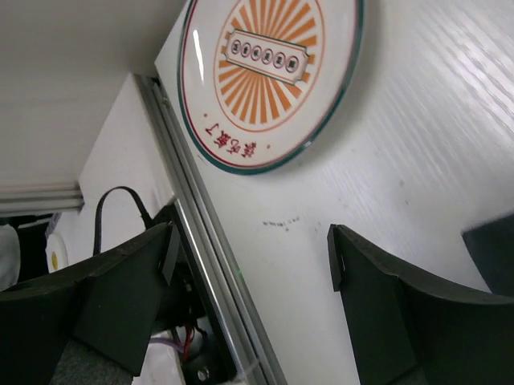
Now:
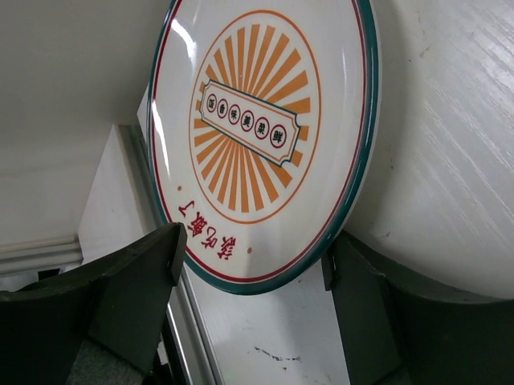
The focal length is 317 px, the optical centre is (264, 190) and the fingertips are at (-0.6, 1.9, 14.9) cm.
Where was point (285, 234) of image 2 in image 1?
[294, 129]
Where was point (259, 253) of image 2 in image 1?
[275, 147]
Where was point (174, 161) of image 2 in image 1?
[200, 96]
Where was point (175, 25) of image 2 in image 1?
out of view
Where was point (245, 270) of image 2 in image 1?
[265, 159]
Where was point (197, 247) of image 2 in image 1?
[224, 154]
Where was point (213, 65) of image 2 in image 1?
[238, 17]
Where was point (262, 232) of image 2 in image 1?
[278, 133]
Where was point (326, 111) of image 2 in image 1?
[328, 42]
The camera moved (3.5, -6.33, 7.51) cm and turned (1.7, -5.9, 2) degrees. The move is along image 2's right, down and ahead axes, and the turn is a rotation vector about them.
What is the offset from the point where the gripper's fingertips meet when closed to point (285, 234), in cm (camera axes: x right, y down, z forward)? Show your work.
Same point in image 1: (294, 129)
Lens distortion: small
With the camera's turn undone = (294, 129) rotated by (-1.7, 5.9, -2) degrees = (325, 136)
Parallax in y = 136 - 234 = -98 px
Pixels from centre = 136 - 190 = -54 px
Depth = (focal length * move down - pixels from centre * move ahead) / parallax = (317 * (-6.33) - (-54) * 7.51) / (-98) = (-2006.61 - (-405.54)) / (-98) = -1601.07 / (-98) = 16.3 cm
Right of the camera = (x - centre x) * depth / focal length = (285 - 264) * 16.3 / 317 = 1.1 cm
Down from the camera = (y - centre y) * depth / focal length = (234 - 190) * 16.3 / 317 = 2.3 cm
From the fingertips = (right, down, depth) - fingertips = (1.1, 2.3, 16.3) - (-0.6, 1.9, 14.9) = (1.7, 0.4, 1.4) cm
If I closed now, would that point be between the fingertips? maybe
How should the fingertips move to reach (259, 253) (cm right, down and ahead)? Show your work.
Same point in image 1: (275, 147)
Lens distortion: small
With the camera's turn undone = (275, 147) rotated by (-1.7, 5.9, -2) degrees = (306, 155)
Parallax in y = 155 - 253 = -98 px
Pixels from centre = 155 - 190 = -35 px
Depth = (focal length * move down - pixels from centre * move ahead) / parallax = (317 * (-6.33) - (-35) * 7.51) / (-98) = (-2006.61 - (-262.85)) / (-98) = -1743.76 / (-98) = 17.8 cm
Right of the camera = (x - centre x) * depth / focal length = (259 - 264) * 17.8 / 317 = -0.3 cm
Down from the camera = (y - centre y) * depth / focal length = (253 - 190) * 17.8 / 317 = 3.5 cm
From the fingertips = (right, down, depth) - fingertips = (-0.3, 3.5, 17.8) - (-0.6, 1.9, 14.9) = (0.3, 1.6, 2.9) cm
If I closed now, would that point be between the fingertips? no
